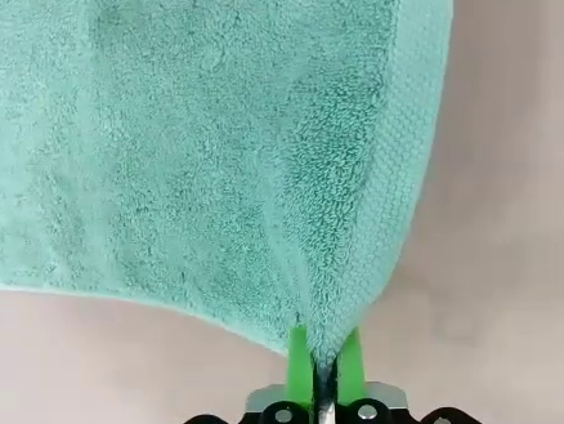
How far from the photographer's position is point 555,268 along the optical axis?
0.613ft

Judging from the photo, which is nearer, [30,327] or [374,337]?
[374,337]

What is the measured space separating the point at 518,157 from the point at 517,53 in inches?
1.74

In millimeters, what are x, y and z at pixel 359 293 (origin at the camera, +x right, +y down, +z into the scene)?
(23, 24, 136)

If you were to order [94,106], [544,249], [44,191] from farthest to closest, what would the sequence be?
[44,191], [94,106], [544,249]

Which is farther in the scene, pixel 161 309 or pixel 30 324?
pixel 30 324

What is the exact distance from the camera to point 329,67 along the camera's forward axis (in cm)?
17.1

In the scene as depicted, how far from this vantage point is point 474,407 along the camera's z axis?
0.21 meters

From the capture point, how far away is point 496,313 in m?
0.20

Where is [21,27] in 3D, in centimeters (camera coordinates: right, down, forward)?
(-13.5, -9.5, 20.2)

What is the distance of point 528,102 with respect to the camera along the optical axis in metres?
0.17

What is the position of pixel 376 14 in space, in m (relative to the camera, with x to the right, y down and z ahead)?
(0.034, -0.073, 0.161)

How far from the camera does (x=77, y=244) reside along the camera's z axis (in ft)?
0.76

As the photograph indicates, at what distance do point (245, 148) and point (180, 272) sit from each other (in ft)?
0.23

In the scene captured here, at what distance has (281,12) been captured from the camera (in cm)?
17.2

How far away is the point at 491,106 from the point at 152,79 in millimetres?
145

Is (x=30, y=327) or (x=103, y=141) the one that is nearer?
(x=103, y=141)

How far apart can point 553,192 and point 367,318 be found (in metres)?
0.10

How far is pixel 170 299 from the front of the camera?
22.9 cm

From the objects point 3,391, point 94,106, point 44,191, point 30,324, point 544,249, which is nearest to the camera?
point 544,249

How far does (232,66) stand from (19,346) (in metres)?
0.23

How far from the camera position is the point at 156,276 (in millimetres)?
226

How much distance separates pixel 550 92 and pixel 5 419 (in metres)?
0.41
